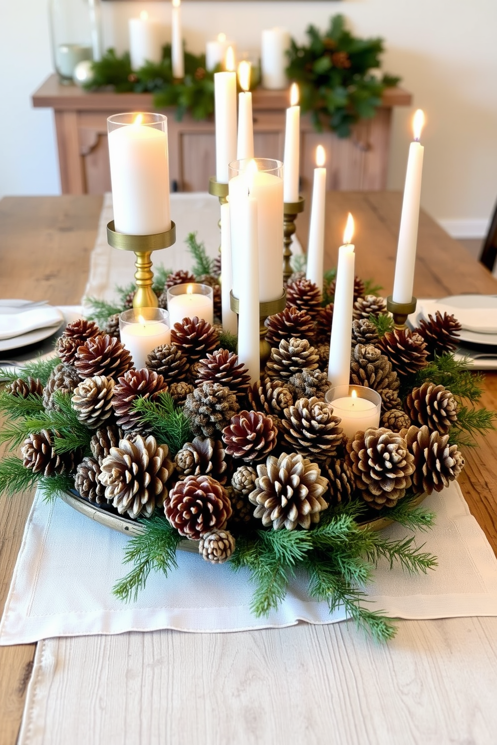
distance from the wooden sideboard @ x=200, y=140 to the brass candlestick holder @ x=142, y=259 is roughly 1.96m
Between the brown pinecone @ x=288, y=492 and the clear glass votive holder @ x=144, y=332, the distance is 0.30m.
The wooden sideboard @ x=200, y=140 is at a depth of 3.19m.
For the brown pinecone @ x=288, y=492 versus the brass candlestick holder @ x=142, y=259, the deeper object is the brass candlestick holder.
